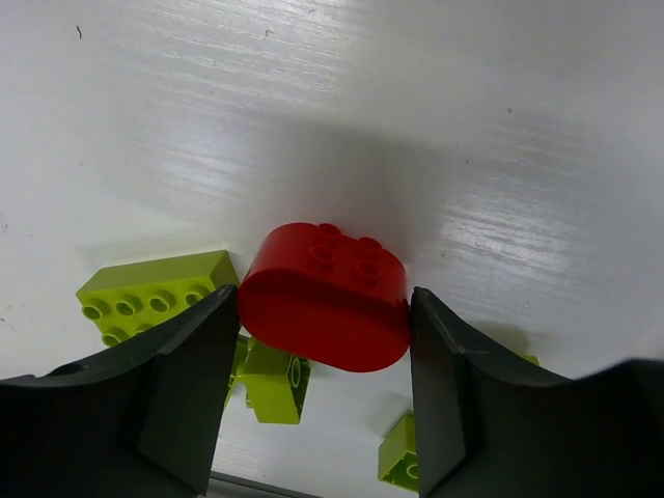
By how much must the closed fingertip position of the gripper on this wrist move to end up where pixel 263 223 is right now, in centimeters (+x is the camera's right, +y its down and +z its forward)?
(-2.1, -2.8, 1.1)

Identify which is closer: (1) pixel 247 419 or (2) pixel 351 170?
(2) pixel 351 170

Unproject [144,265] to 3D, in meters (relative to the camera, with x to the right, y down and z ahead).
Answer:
(-0.081, 0.005, 0.175)

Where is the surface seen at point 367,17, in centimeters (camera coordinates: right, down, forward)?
(1.1, -6.9, 11.9)

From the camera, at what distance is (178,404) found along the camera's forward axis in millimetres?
97

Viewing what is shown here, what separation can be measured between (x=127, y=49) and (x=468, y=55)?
0.11m

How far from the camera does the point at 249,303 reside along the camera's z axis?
0.456 ft

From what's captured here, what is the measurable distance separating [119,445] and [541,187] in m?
0.14

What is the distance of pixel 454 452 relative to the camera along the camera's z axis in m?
0.08

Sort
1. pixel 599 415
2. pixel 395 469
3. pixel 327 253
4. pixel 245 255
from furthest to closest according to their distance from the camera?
pixel 395 469 > pixel 245 255 > pixel 327 253 > pixel 599 415

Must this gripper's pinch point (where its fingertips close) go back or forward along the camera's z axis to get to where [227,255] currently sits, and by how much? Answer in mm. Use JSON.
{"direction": "forward", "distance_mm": 20}

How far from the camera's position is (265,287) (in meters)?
0.14

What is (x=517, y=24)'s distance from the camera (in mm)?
115

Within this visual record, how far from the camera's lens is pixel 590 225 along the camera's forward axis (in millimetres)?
145

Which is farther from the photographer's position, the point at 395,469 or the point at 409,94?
the point at 395,469

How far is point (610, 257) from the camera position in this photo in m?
0.15

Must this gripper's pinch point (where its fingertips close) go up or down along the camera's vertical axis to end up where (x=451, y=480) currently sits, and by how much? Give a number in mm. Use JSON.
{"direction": "down", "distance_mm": 30}

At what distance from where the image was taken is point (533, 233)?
0.15 meters

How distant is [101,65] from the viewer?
0.14 metres

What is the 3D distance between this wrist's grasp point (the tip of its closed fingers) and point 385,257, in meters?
0.03

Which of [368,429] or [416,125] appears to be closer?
[416,125]

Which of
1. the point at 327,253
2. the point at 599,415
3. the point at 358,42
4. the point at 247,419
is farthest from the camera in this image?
the point at 247,419

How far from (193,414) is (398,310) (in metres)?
0.07

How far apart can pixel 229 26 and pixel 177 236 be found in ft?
0.27

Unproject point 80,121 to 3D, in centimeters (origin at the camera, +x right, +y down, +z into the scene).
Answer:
(-9.2, -4.8, 14.7)

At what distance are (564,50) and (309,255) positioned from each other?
0.10 meters

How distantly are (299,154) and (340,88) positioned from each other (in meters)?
0.03
